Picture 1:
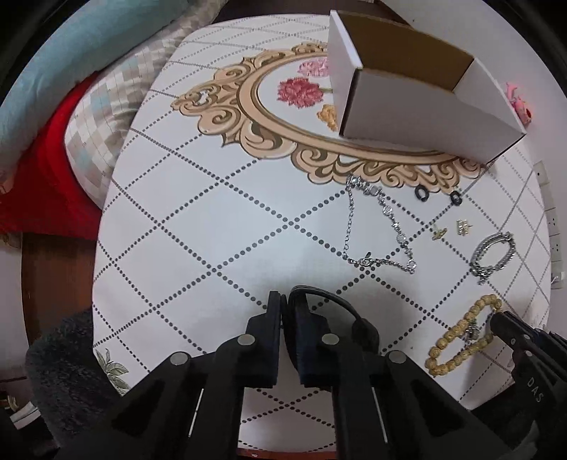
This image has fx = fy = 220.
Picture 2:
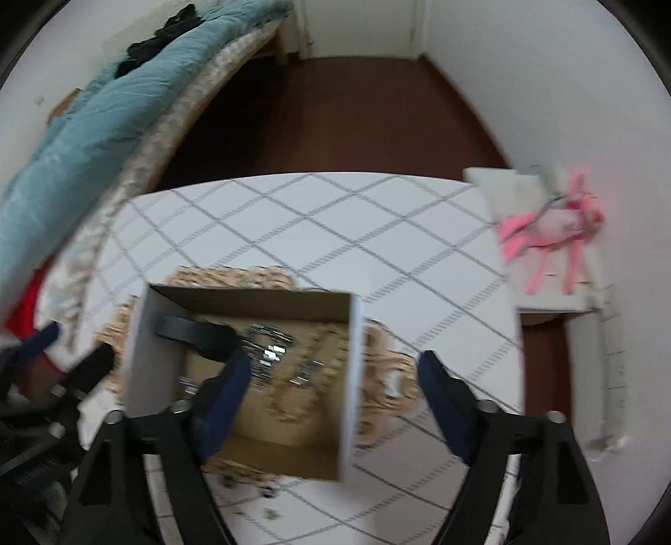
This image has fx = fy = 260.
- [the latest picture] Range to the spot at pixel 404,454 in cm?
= 18.0
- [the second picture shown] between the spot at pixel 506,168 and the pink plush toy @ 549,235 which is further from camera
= spot at pixel 506,168
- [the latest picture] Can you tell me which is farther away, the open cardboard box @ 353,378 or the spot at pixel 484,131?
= spot at pixel 484,131
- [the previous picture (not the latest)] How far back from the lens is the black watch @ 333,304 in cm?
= 13.9
